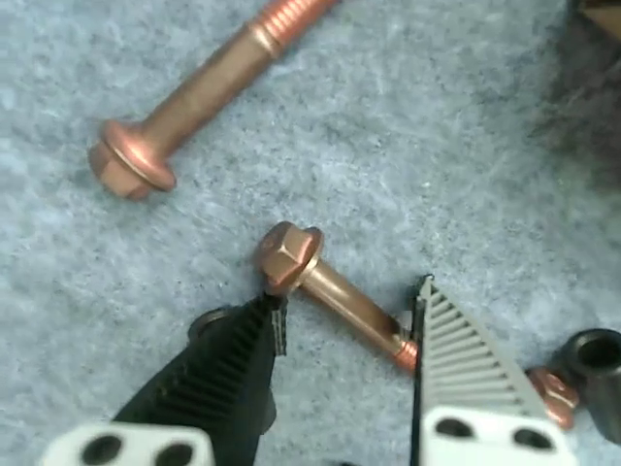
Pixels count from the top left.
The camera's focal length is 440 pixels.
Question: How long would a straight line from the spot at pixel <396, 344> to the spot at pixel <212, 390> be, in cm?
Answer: 5.3 cm

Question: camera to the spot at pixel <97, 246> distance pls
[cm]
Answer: 11.6 cm

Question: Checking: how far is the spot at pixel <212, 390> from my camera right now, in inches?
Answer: 3.5 in

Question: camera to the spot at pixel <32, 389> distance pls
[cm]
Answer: 13.2 cm

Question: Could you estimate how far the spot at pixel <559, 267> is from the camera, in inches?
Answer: 4.9 in

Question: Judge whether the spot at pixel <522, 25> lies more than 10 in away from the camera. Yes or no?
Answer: no

